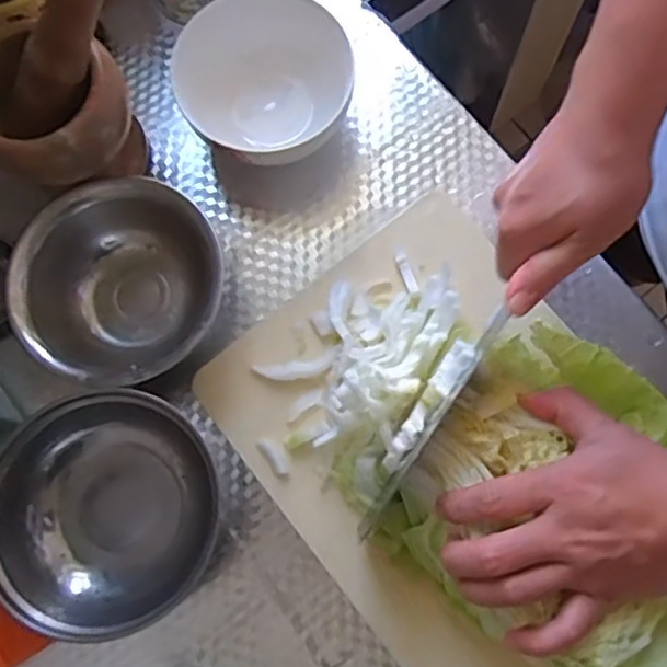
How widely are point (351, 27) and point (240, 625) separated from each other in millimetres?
631

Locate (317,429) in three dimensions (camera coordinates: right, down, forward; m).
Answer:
(-0.011, 0.066, 0.493)

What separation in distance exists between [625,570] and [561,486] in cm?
5.5

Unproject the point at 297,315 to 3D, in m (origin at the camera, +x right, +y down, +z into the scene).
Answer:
(-0.026, -0.013, 0.523)

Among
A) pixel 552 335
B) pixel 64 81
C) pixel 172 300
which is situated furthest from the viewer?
pixel 172 300

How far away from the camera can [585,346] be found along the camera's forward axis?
0.474m

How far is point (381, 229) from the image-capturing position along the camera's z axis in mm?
531

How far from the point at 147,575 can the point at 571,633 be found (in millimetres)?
258

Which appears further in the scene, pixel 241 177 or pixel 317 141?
pixel 241 177

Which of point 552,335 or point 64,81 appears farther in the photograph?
point 552,335

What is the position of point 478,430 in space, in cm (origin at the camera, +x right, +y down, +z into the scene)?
(8.9, 5.9, 43.5)

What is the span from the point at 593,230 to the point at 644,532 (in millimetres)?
166

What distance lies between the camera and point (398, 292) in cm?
51.4

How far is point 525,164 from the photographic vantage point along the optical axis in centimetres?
40.6

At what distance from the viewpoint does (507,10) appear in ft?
3.378

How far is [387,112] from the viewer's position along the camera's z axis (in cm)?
54.9

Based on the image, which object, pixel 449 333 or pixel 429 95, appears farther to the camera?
pixel 429 95

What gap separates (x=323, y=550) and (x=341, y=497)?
38 millimetres

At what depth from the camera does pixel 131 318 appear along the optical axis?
0.528m

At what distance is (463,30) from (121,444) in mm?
821

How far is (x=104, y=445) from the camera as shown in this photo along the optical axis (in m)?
0.482

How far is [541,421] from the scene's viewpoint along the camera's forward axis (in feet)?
1.450

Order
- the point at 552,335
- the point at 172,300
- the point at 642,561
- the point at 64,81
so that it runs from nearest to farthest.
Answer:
1. the point at 642,561
2. the point at 64,81
3. the point at 552,335
4. the point at 172,300
